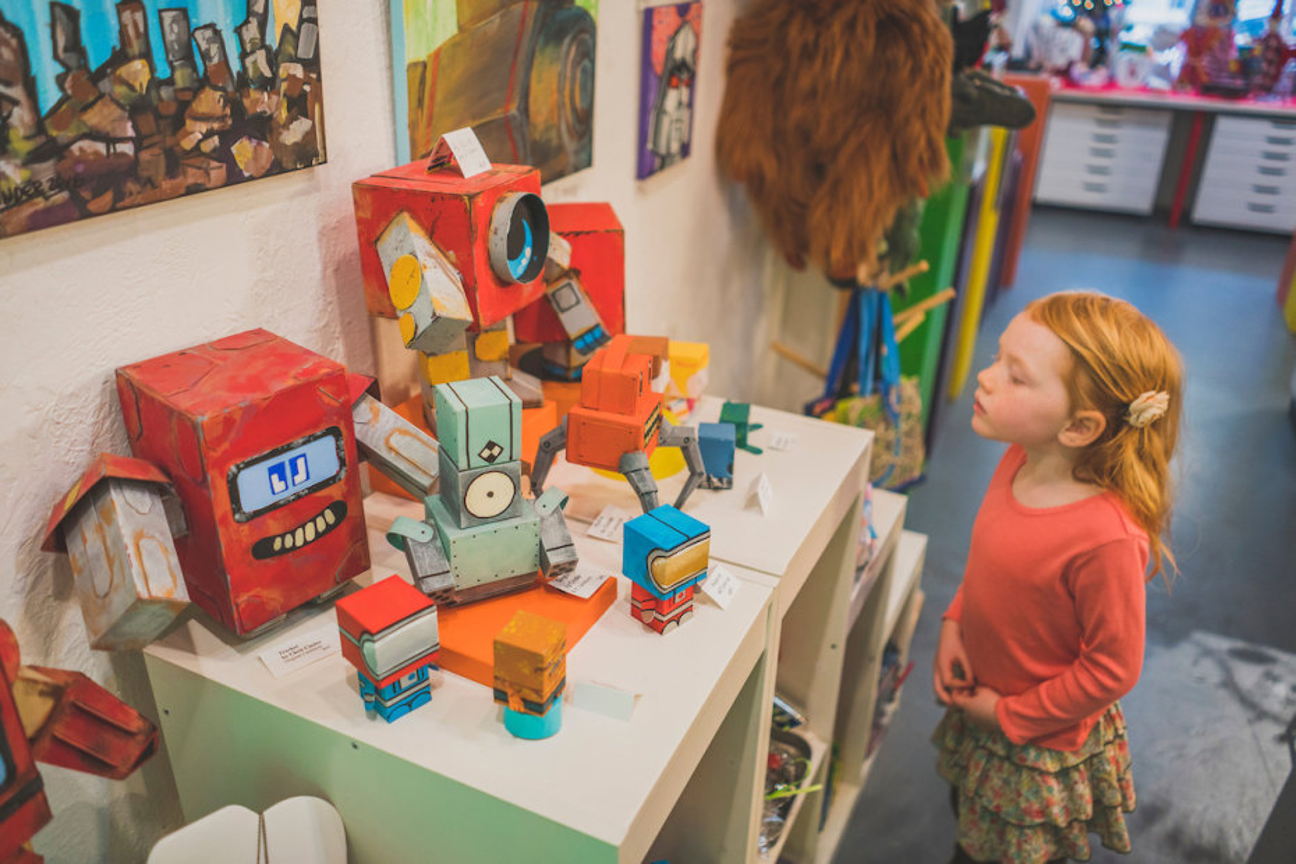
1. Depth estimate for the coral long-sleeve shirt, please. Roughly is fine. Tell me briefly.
Around 1.8 meters.
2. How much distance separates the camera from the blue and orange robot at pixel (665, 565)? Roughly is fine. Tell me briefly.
Close to 1.4 meters.
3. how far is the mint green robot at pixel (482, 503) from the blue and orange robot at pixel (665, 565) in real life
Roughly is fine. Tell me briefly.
Roughly 0.2 meters in a straight line.
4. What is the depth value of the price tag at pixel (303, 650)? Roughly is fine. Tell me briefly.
1.3 meters, roughly.
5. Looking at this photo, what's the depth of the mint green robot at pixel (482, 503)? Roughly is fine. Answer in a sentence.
It's 1.4 meters away.
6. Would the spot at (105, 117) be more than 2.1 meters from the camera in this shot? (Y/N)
N.
